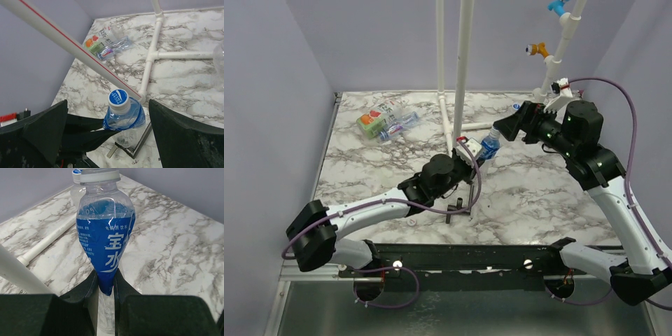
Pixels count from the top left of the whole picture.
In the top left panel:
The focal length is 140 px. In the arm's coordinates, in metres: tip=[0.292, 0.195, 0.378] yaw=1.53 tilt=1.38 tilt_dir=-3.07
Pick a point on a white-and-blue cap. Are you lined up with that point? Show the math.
White-and-blue cap: at (119, 97)
Spot straight below the gripper: (138, 118)
Gap right in the image ≈ -0.004 m
Gap up in the image ≈ 0.019 m
Image right, in the arm's axes = (cos(yaw), sin(yaw)) = (cos(1.53), sin(1.53)) = (0.041, 0.999)
Image up, in the arm's axes = (-sin(yaw), cos(yaw)) = (-0.999, 0.041)
Move = gap right × image right + gap up × image up = -0.004 × (0.041, 0.999) + 0.019 × (-0.999, 0.041) = (-0.019, -0.003) m
Goal = tip + move = (0.292, 0.195) + (-0.019, -0.003) = (0.273, 0.192) m
Distance to move = √((-0.019)² + (-0.003)²) = 0.019 m
Lined up (within 0.02 m)? 0.019 < 0.02, so yes
